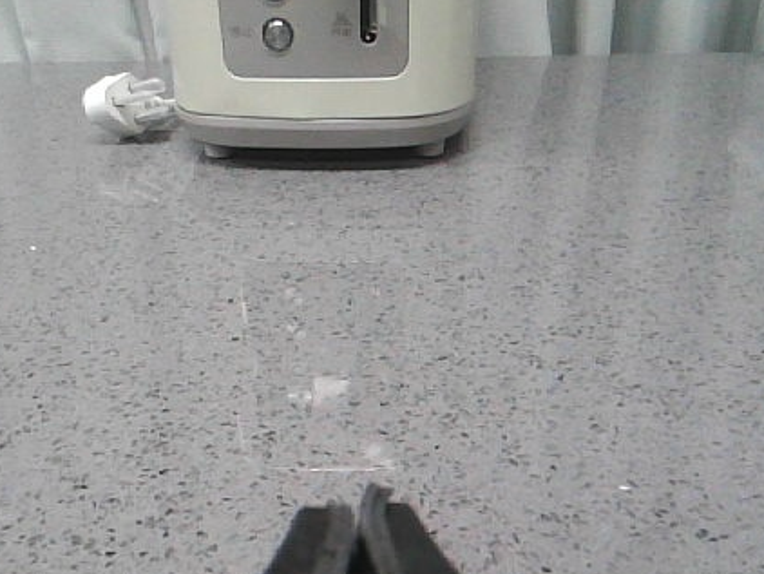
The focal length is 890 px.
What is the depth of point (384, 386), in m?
0.261
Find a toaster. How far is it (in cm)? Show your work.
Location: (292, 55)
Opposite edges: (172, 60), (473, 60)
Apparent size = 473 − 172 = 301 px
Physical size ≈ 14.0 cm
Depth = focal length × physical size / apparent size = 890 × 14.0 / 301 = 41.4 cm
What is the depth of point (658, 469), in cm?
22.4
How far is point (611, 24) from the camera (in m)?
0.644
